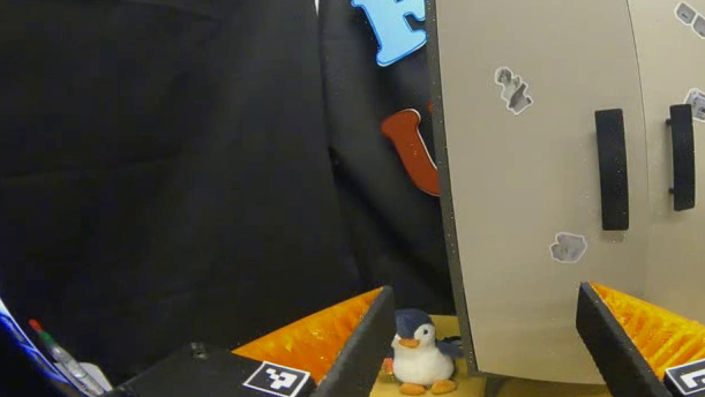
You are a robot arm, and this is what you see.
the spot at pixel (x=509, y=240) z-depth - 18 in
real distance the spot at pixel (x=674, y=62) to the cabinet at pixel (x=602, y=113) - 5 in
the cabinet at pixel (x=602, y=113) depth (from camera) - 13 in
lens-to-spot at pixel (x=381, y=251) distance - 52 in
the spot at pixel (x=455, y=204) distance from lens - 20 in
